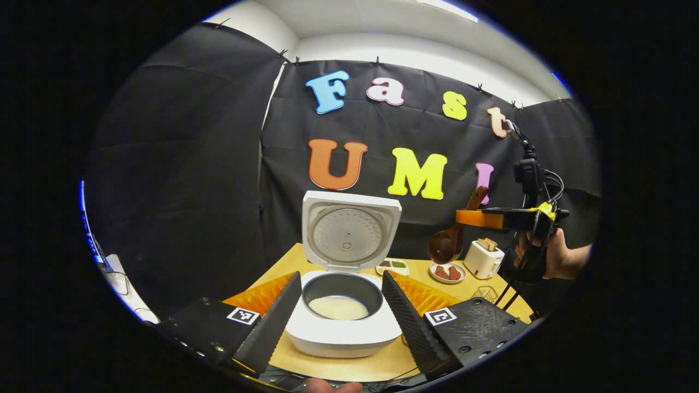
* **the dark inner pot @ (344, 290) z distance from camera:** 18.3 in
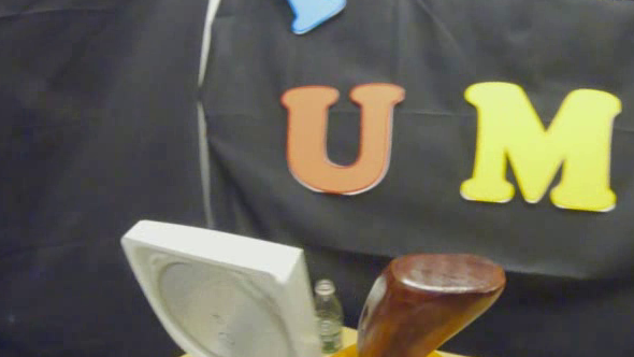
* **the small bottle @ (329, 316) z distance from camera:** 22.9 in
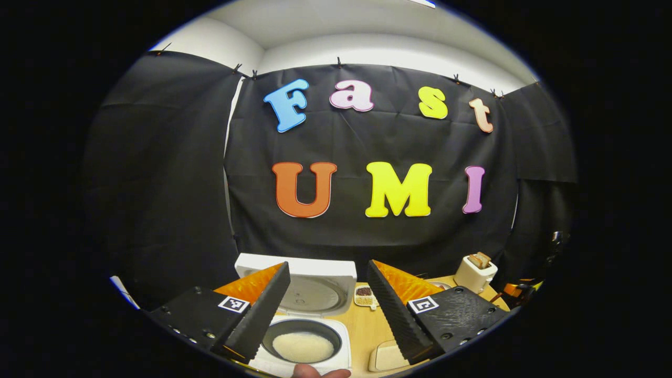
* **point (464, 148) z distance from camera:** 27.3 in
